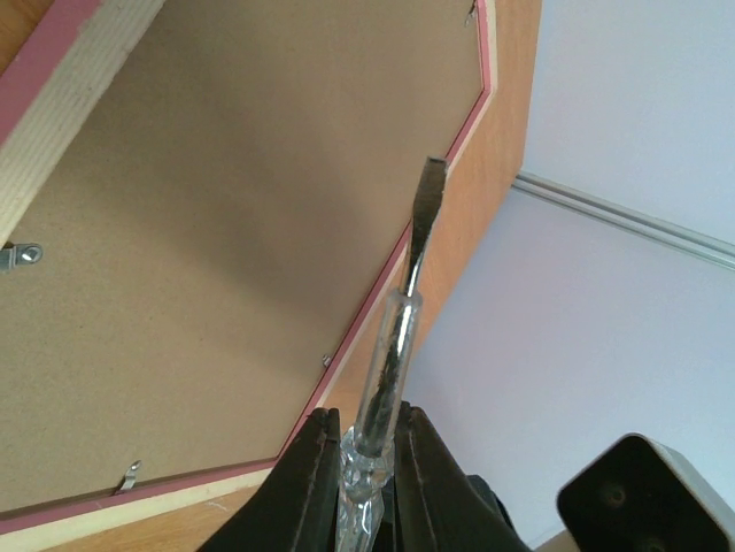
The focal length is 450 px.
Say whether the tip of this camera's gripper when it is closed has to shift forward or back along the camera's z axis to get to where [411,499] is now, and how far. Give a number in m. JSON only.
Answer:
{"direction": "back", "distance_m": 0.035}

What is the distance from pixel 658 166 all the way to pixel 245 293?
648 mm

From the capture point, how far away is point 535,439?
708mm

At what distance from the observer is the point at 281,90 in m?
0.23

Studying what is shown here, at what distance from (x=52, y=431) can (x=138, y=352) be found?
0.05 m

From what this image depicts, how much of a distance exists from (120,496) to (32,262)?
0.505 feet

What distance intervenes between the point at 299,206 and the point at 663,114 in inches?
21.11

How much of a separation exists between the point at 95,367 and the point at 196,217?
0.265 feet

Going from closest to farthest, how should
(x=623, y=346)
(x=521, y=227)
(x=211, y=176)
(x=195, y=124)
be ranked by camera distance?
(x=195, y=124)
(x=211, y=176)
(x=623, y=346)
(x=521, y=227)

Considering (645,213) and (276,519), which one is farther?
(645,213)

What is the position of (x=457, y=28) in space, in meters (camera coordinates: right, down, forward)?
(0.074, -0.193, 0.353)

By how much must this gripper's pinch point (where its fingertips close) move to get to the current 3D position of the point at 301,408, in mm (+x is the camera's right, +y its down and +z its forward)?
(-60, 96, 332)

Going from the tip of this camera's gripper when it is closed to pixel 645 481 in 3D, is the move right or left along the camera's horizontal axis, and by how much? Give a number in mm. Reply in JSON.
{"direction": "right", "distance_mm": 90}

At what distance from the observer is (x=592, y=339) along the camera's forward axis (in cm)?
73.9

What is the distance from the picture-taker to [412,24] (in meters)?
0.30

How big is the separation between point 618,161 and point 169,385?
0.70 metres

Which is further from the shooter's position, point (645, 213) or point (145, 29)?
point (645, 213)

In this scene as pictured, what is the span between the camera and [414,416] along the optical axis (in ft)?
0.28

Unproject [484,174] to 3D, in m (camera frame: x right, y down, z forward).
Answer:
(0.171, -0.140, 0.638)

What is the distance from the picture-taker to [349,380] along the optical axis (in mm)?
507

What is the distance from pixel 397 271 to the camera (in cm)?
46.1

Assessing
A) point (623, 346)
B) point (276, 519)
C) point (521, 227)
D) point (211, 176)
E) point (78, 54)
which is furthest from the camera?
point (521, 227)

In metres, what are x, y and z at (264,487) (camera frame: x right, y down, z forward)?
(-0.013, 0.029, 0.060)

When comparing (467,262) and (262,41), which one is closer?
(262,41)

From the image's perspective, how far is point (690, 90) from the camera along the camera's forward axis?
521 mm

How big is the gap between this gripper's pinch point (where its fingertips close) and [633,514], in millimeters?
106

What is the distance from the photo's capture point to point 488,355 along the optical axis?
767mm
